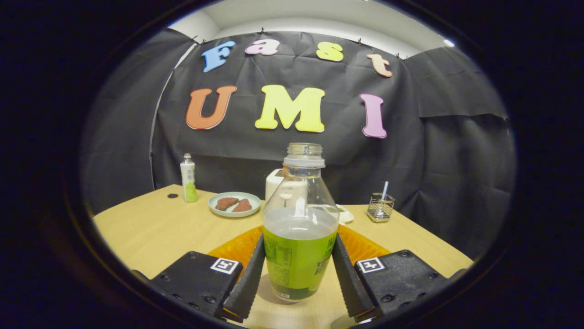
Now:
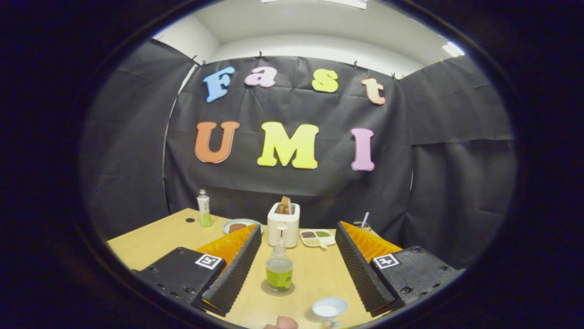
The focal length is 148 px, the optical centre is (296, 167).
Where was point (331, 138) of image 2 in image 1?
[338, 102]
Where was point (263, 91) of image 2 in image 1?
[265, 59]
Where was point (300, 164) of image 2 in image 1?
[305, 127]
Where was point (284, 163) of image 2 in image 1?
[286, 126]
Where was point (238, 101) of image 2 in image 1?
[237, 68]
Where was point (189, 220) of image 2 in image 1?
[171, 196]
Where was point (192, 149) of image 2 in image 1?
[183, 117]
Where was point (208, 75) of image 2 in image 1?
[207, 49]
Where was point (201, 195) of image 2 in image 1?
[185, 160]
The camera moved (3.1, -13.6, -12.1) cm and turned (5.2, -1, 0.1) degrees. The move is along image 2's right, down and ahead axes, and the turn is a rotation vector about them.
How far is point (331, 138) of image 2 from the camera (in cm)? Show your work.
Same point in image 1: (338, 102)
Lens distortion: too large to triangulate
Depth by eye: about 83.4 cm
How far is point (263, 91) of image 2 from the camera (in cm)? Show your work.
Same point in image 1: (265, 59)
Lens distortion: too large to triangulate
Depth by eye: about 83.7 cm
